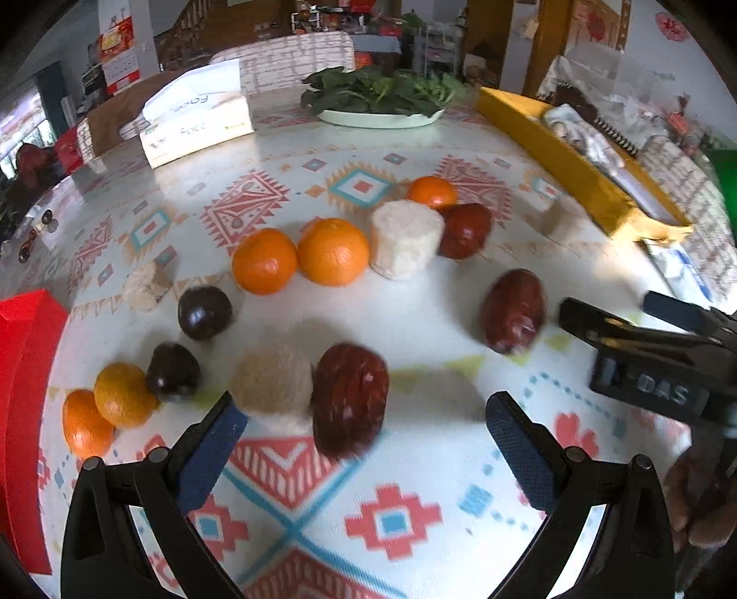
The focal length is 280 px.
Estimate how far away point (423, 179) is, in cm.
16.4
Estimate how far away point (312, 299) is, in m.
0.145
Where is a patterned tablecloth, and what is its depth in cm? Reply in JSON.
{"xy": [414, 531], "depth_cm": 8.7}
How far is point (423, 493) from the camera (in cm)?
9.6
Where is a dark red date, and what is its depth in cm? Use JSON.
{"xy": [350, 398], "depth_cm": 9.1}
